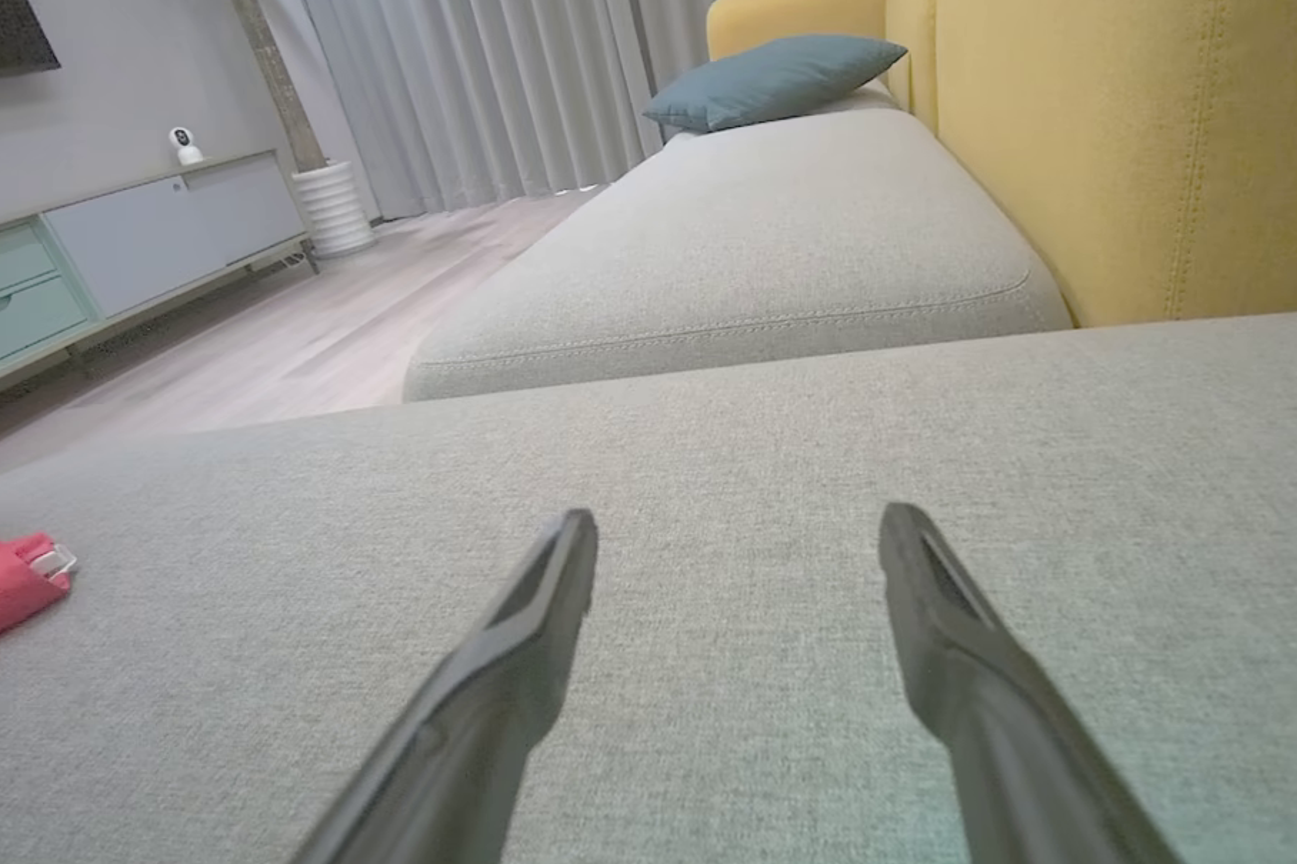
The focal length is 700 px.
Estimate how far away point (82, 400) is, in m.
1.93
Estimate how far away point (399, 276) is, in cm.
255.7
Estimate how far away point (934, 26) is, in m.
1.35
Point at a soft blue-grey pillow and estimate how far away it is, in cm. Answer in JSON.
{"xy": [774, 82], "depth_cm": 147.4}
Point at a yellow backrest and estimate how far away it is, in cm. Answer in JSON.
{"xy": [1282, 106], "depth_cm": 36.3}
